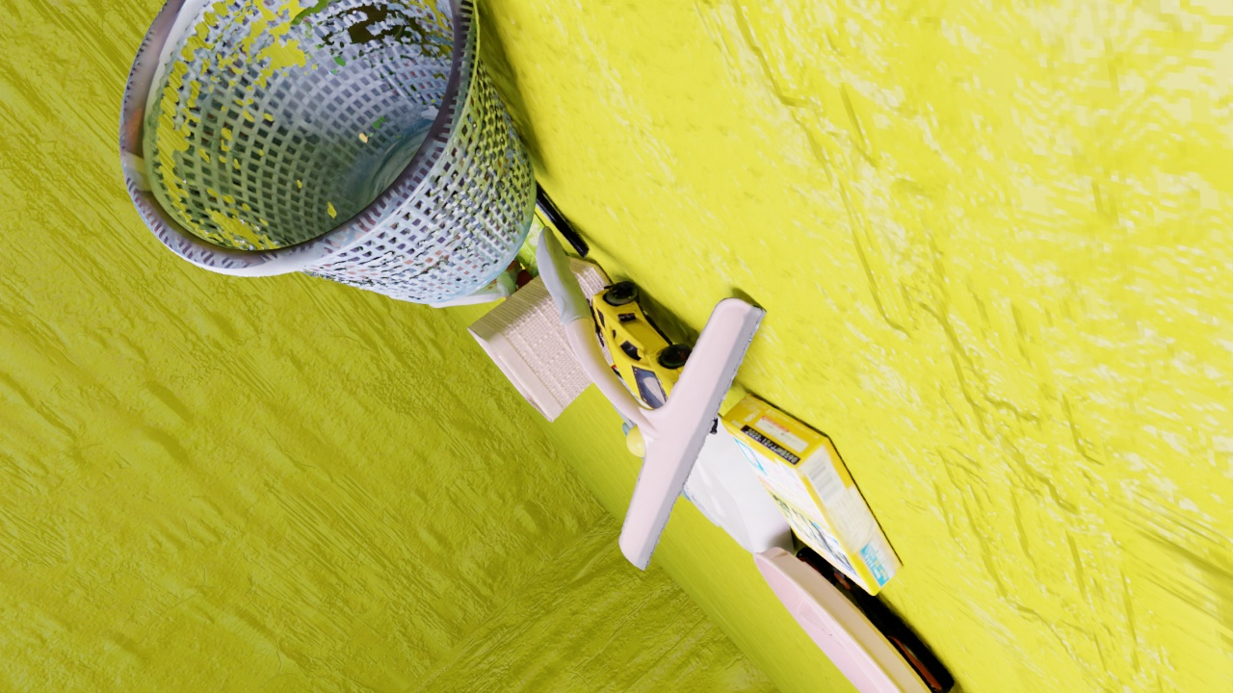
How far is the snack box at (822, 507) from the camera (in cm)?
60.6
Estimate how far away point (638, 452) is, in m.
1.158
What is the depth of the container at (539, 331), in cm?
74.9
